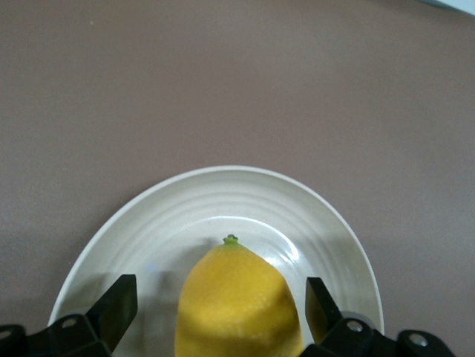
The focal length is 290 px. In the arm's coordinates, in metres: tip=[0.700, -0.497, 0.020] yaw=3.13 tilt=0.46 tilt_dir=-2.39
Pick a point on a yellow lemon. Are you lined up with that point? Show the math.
Yellow lemon: pixel (237, 304)
Spot straight below the gripper: (221, 290)
Offset right in the picture ≈ -0.005 m (measured parallel to the ground, though from here the point appears right of the landing spot)
Offset up in the picture ≈ -0.001 m
Picture right, in the arm's axes = (cos(yaw), sin(yaw)) = (cos(3.13), sin(3.13)) = (-1.000, 0.012)
Picture up, in the arm's axes = (-sin(yaw), cos(yaw)) = (-0.012, -1.000)
Move = offset right · picture right + offset up · picture up = -0.005 · (-1.000, 0.012) + (-0.001) · (-0.012, -1.000) = (0.005, 0.001) m
Goal = tip + move = (0.700, -0.497) + (0.005, 0.001) = (0.705, -0.496) m
Distance to move = √(0.005² + 0.001²) = 0.005 m
Lined up (within 0.02 m)? 0.005 < 0.02, so yes
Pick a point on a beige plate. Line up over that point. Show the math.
Beige plate: pixel (222, 172)
Spot straight below the gripper: (221, 290)
Offset right in the picture ≈ -0.001 m
Offset up in the picture ≈ 0.068 m
Picture right, in the arm's axes = (cos(yaw), sin(yaw)) = (cos(3.13), sin(3.13)) = (-1.000, 0.012)
Picture up, in the arm's axes = (-sin(yaw), cos(yaw)) = (-0.012, -1.000)
Move = offset right · picture right + offset up · picture up = -0.001 · (-1.000, 0.012) + 0.068 · (-0.012, -1.000) = (0.000, -0.068) m
Goal = tip + move = (0.700, -0.497) + (0.000, -0.068) = (0.700, -0.565) m
Distance to move = √(0.000² + (-0.068)²) = 0.068 m
Lined up already (within 0.02 m)? 0.068 ≥ 0.02, so no
